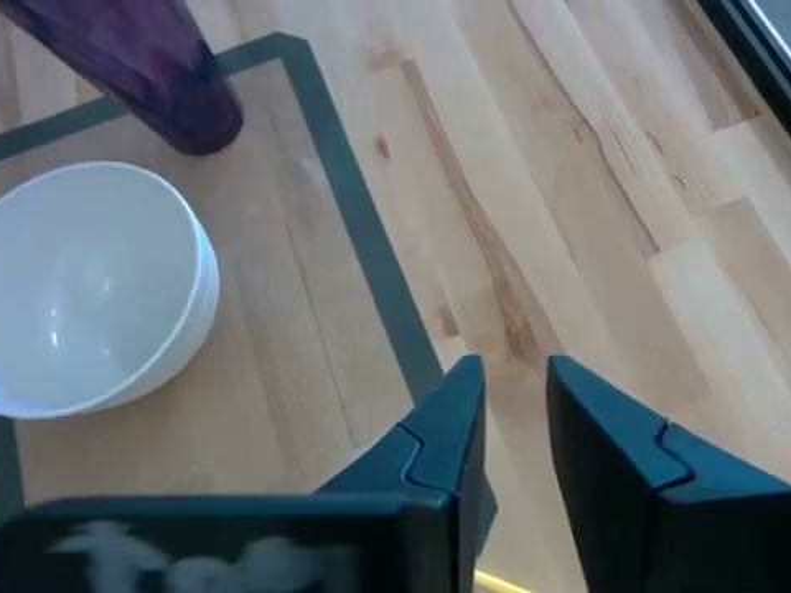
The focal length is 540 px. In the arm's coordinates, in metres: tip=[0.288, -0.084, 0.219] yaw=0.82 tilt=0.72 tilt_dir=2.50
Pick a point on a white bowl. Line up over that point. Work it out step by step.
White bowl: at (84, 262)
Going straight down, the gripper lands at: (529, 455)
Offset right in the picture ≈ -0.280 m
Offset up in the picture ≈ 0.117 m
Picture right, in the arm's axes = (cos(yaw), sin(yaw)) = (cos(0.82), sin(0.82)) = (0.682, 0.731)
Picture up, in the arm's axes = (-sin(yaw), cos(yaw)) = (-0.731, 0.682)
Move = offset right × picture right + offset up × picture up = -0.280 × (0.682, 0.731) + 0.117 × (-0.731, 0.682) = (-0.276, -0.125) m
New position = tip + move = (0.288, -0.084) + (-0.276, -0.125) = (0.012, -0.209) m
Length of the move = √((-0.276)² + (-0.125)²) = 0.303 m
Lined up before moving (within 0.02 m)? 0.303 ≥ 0.02, so no
